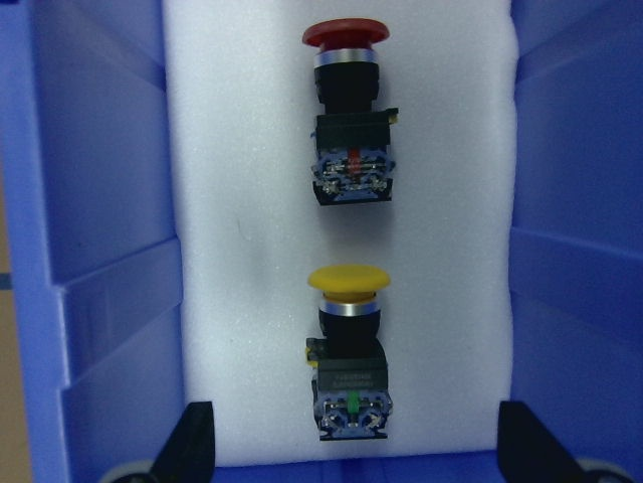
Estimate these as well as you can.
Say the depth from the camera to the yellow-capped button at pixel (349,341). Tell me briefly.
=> Estimated at 20.8cm.
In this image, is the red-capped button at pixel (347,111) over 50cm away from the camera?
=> No.
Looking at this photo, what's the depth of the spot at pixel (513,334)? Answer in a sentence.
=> Its depth is about 23.9cm.
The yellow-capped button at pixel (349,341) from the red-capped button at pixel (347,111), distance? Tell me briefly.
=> approx 10.1cm
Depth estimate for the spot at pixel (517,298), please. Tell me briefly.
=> Approximately 23.2cm.
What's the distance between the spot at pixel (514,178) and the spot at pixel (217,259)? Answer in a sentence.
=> They're about 15.4cm apart.
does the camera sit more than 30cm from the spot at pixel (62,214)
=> No.
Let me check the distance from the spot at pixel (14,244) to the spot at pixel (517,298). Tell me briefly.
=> approx 21.4cm
